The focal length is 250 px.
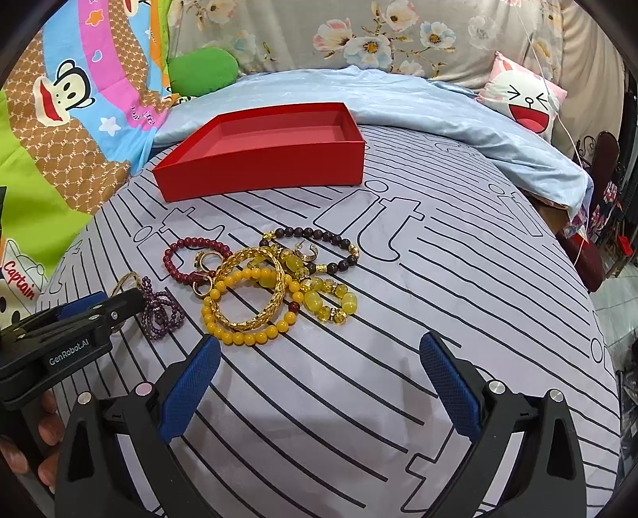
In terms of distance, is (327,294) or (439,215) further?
(439,215)

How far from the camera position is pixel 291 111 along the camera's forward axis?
37.6 centimetres

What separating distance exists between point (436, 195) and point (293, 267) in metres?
0.179

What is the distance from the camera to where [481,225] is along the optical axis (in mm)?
205

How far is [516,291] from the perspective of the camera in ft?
0.502

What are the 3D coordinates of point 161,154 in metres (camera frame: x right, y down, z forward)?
(-0.327, -0.234, 0.390)

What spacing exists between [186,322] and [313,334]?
8.9cm

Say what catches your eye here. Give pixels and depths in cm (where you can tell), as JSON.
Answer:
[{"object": "yellow beads", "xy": [247, 303], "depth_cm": 16.2}, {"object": "cartoon-face cushion", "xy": [522, 96]}]

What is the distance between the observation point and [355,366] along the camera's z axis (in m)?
0.131

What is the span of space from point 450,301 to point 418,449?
0.100 metres

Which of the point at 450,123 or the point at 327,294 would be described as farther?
the point at 450,123

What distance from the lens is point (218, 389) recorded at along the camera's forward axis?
122 millimetres

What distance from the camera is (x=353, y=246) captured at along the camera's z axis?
18.7 centimetres

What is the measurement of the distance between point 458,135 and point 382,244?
0.379 meters

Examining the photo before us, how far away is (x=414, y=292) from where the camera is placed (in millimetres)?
161

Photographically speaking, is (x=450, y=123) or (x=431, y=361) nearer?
(x=431, y=361)

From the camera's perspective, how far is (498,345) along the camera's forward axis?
128mm

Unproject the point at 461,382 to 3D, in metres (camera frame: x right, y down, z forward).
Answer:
(0.050, 0.041, 0.071)
